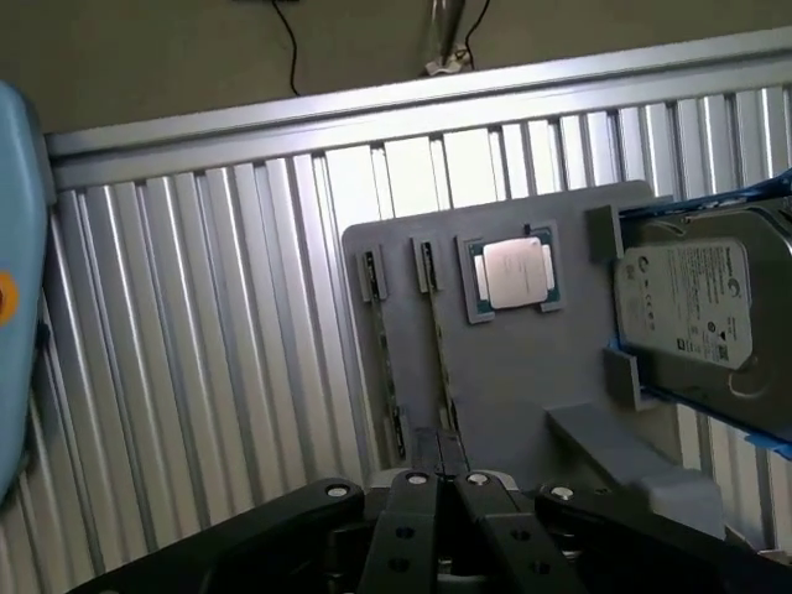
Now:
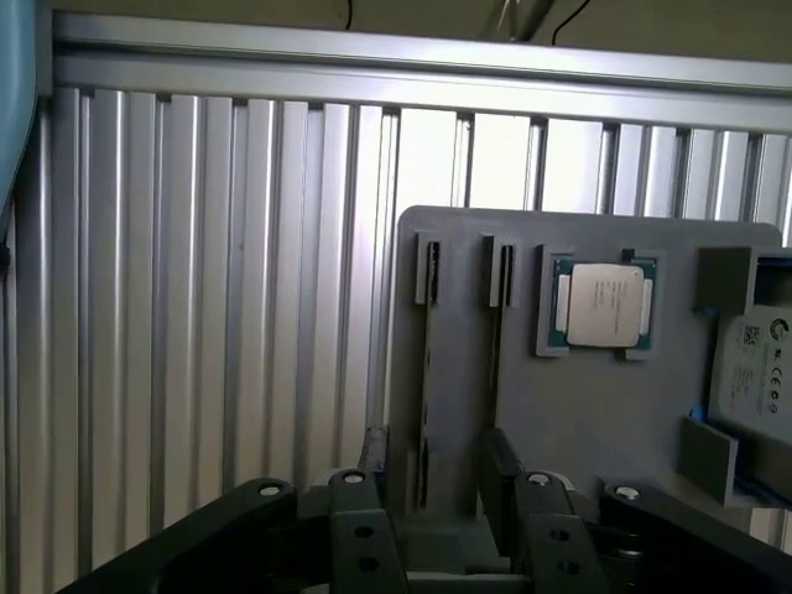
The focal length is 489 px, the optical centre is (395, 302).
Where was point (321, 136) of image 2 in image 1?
[268, 187]
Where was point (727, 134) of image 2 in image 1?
[589, 115]
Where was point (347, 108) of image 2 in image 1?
[283, 160]
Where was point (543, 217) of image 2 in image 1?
[454, 213]
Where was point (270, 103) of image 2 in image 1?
[222, 169]
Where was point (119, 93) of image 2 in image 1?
[106, 187]
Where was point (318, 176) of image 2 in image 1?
[272, 218]
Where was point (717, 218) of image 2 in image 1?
[597, 183]
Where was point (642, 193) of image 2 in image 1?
[532, 176]
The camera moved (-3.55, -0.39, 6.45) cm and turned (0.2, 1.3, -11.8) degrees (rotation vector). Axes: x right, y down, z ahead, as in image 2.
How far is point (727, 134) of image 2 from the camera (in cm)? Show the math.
Same point in image 1: (589, 115)
Lens distortion: small
Without the rotation = (589, 115) rotated by (-0.2, -1.3, 11.8) degrees = (610, 161)
Disparity in x = 610 − 727 = -117 px
Pixels from centre = 610 − 395 = 215 px
Depth = (focal length × move right − pixels from centre × move ahead) ÷ disparity = (489 × (-3.55) − 215 × 6.45) ÷ (-117) = (-1735.95 − 1386.75) ÷ (-117) = -3122.7 ÷ (-117) = 26.7 cm
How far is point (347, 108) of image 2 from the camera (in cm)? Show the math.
Same point in image 1: (283, 160)
Lens distortion: small
Without the rotation = (283, 160) rotated by (-0.2, -1.3, 11.8) degrees = (303, 140)
Disparity in x = 303 − 347 = -44 px
Pixels from centre = 303 − 395 = -92 px
Depth = (focal length × move right − pixels from centre × move ahead) ÷ disparity = (489 × (-3.55) − (-92) × 6.45) ÷ (-44) = (-1735.95 − (-593.4)) ÷ (-44) = -1142.55 ÷ (-44) = 26.0 cm
